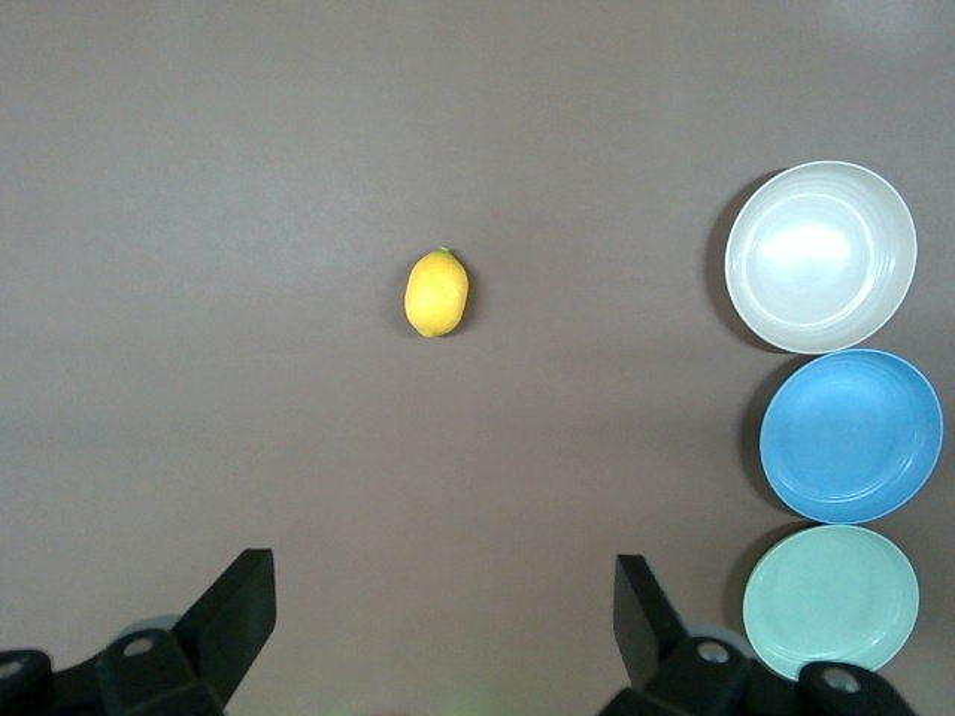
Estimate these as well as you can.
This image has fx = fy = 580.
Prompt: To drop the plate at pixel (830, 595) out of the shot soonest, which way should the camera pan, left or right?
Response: Left.

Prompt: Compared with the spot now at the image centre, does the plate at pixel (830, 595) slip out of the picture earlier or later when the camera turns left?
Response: Earlier.

